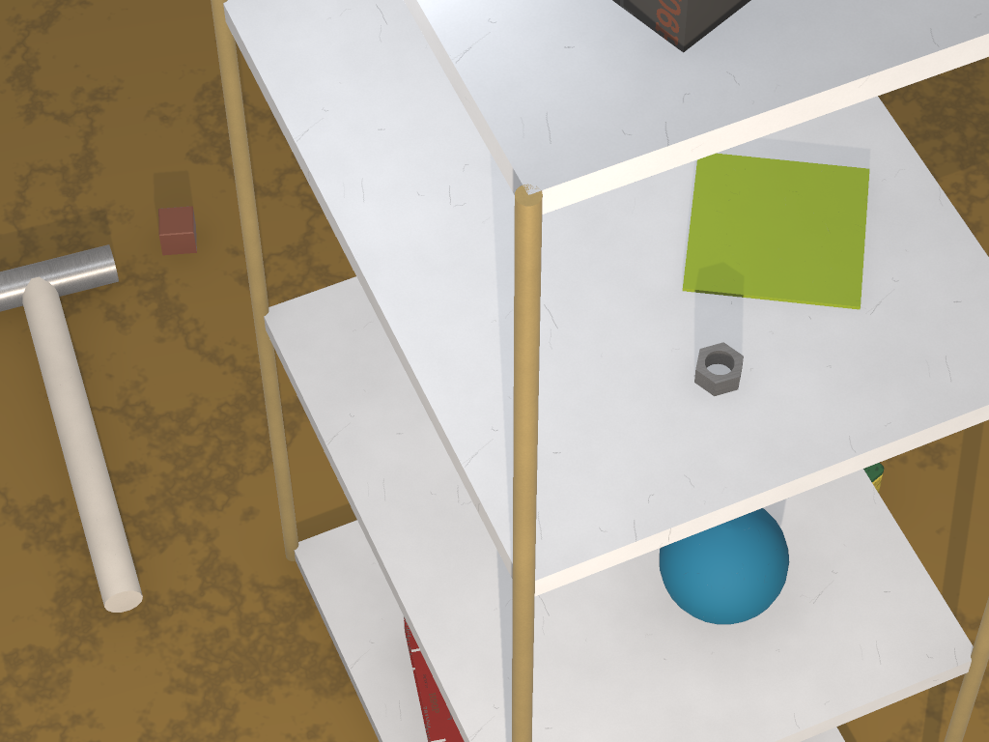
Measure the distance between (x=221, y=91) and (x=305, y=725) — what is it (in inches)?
20.63

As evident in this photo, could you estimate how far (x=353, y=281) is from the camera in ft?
4.887

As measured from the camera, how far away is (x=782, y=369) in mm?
1141

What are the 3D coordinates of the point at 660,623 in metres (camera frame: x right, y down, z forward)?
(0.086, 0.132, 1.364)

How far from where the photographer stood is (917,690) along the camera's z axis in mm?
1352

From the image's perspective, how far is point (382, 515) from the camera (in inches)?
55.18

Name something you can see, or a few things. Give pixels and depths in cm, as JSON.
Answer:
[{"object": "cube", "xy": [177, 230], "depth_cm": 182.3}, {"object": "tile", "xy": [777, 231], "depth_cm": 118.1}]

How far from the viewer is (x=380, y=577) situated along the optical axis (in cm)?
167.8

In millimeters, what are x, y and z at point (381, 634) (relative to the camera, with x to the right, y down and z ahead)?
(-71, 166, 1654)

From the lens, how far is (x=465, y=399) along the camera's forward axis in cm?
113.2

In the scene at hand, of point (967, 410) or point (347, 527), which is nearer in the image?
point (967, 410)

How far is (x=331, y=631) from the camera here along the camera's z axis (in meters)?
1.656

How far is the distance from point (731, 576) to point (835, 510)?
0.113 meters

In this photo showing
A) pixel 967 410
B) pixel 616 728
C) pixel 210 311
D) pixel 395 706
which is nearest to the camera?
pixel 967 410

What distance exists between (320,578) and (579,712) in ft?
1.242

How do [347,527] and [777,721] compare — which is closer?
[777,721]

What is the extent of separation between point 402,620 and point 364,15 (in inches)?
20.45

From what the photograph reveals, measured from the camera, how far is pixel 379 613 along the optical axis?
1.663 meters
